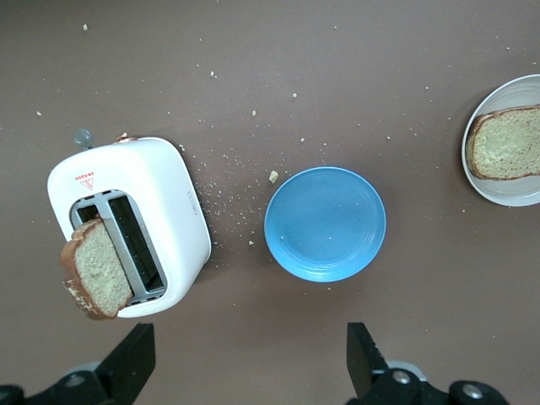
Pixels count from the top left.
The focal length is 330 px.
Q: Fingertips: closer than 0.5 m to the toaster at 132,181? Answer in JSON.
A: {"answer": true}
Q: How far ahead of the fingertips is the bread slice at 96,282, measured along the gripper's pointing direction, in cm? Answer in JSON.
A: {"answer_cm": 19.3}
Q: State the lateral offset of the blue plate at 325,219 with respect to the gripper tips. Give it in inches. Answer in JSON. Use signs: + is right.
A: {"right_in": 3.8}
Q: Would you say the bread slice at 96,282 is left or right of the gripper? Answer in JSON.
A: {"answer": "left"}
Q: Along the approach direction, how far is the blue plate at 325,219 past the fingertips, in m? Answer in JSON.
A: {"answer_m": 0.386}
